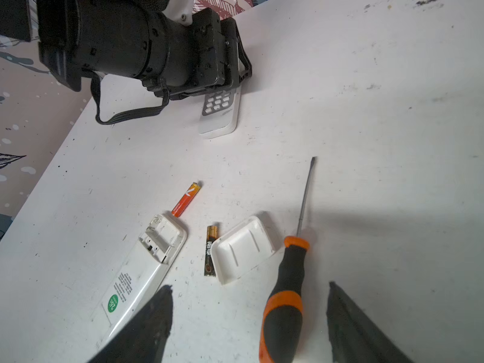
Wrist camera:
Operator: Which way is the screwdriver from the gripper, left or right?
Robot: right
Operator: Is the black battery seen at (210, 251) further left than the gripper is?
Robot: yes
Operator: Determine whether the face-down remote is within 300 mm of the end-effector fingertips.
Robot: yes
Operator: Looking at this frame, how far are the fingertips from the loose cover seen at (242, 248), in mm?
Robot: about 91 mm
Operator: Left or right: which way must the jaws travel to line up with the orange battery seen at (185, 200)?
Robot: left
Operator: how far till the fingertips are even with the screwdriver
[mm]
Robot: about 24 mm
Operator: How far does the hand need to go straight ahead to be even with the black battery seen at (210, 251), in mm?
Robot: about 80 mm
